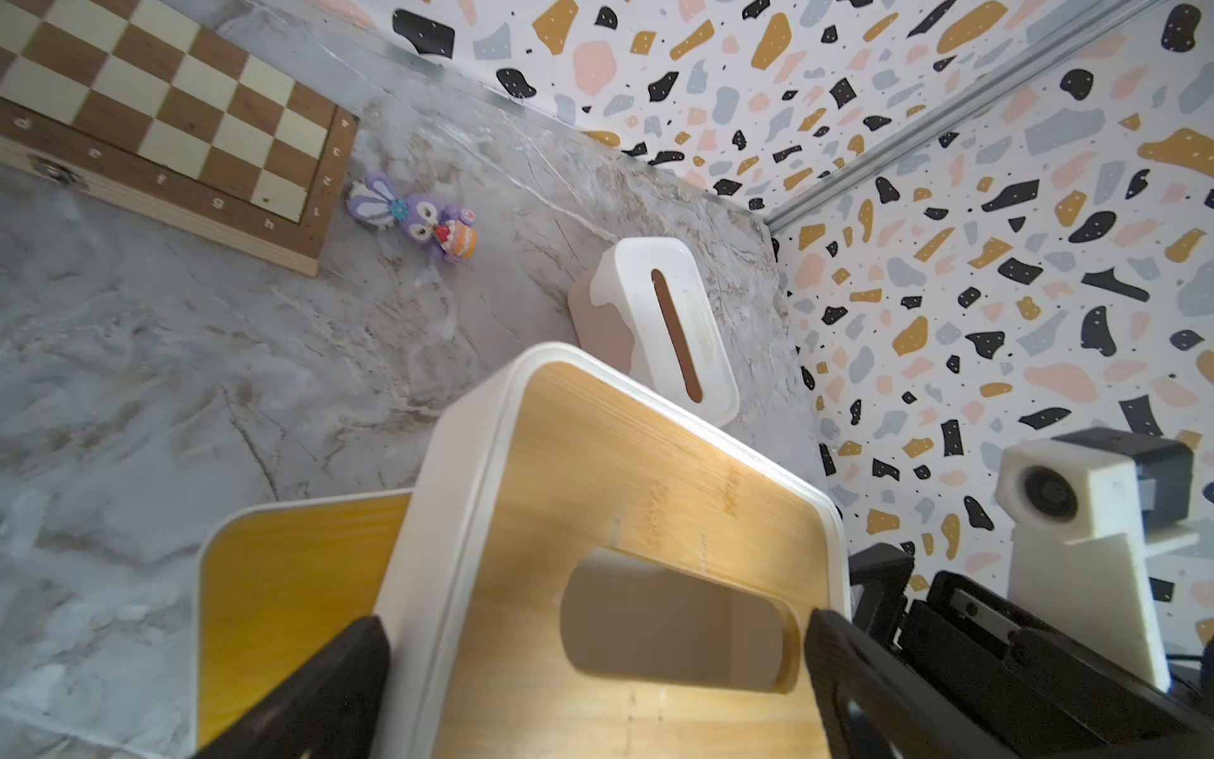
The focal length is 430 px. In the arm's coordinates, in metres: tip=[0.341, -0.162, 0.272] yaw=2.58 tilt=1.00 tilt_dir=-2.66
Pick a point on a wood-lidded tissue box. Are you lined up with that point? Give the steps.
Wood-lidded tissue box: at (625, 474)
Going straight down, the gripper lands at: (364, 586)
Error right in the image: about 0.015 m
Error up in the image: about 0.037 m
Image right, in the arm's axes = (cos(yaw), sin(yaw)) = (cos(2.58), sin(2.58)) = (-0.846, 0.533)
Image up, in the arm's axes = (-sin(yaw), cos(yaw)) = (-0.533, -0.846)
Move = error right * image right + error up * image up = 0.015 * (-0.846, 0.533) + 0.037 * (-0.533, -0.846) = (-0.032, -0.023) m
Goal = tip + move = (0.341, -0.162) + (-0.032, -0.023) = (0.309, -0.185) m
Length of the move = sqrt((-0.032)^2 + (-0.023)^2) = 0.039 m
Lined up (within 0.02 m)? 0.039 >= 0.02, so no
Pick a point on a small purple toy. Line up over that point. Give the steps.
Small purple toy: at (413, 217)
Going straight down, the gripper lands at: (364, 586)
Error right in the image: about -0.013 m (as if seen from straight overhead; perspective puts the point's pixel right of the landing spot)
Error up in the image: about 0.254 m
Image right, in the arm's axes = (cos(yaw), sin(yaw)) = (cos(2.58), sin(2.58)) = (-0.846, 0.533)
Image up, in the arm's axes = (-sin(yaw), cos(yaw)) = (-0.533, -0.846)
Move = error right * image right + error up * image up = -0.013 * (-0.846, 0.533) + 0.254 * (-0.533, -0.846) = (-0.124, -0.222) m
Goal = tip + move = (0.341, -0.162) + (-0.124, -0.222) = (0.217, -0.384) m
Length of the move = sqrt((-0.124)^2 + (-0.222)^2) = 0.254 m
Lined up to begin with (within 0.02 m)? 0.254 >= 0.02, so no
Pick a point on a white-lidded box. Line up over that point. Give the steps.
White-lidded box: at (662, 329)
Going straight down, the gripper lands at: (364, 586)
Error right in the image: about 0.207 m
Error up in the image: about 0.210 m
Image right, in the arm's axes = (cos(yaw), sin(yaw)) = (cos(2.58), sin(2.58)) = (-0.846, 0.533)
Image up, in the arm's axes = (-sin(yaw), cos(yaw)) = (-0.533, -0.846)
Move = error right * image right + error up * image up = 0.207 * (-0.846, 0.533) + 0.210 * (-0.533, -0.846) = (-0.287, -0.067) m
Goal = tip + move = (0.341, -0.162) + (-0.287, -0.067) = (0.054, -0.229) m
Length of the move = sqrt((-0.287)^2 + (-0.067)^2) = 0.295 m
Lined up to begin with (within 0.02 m)? 0.295 >= 0.02, so no
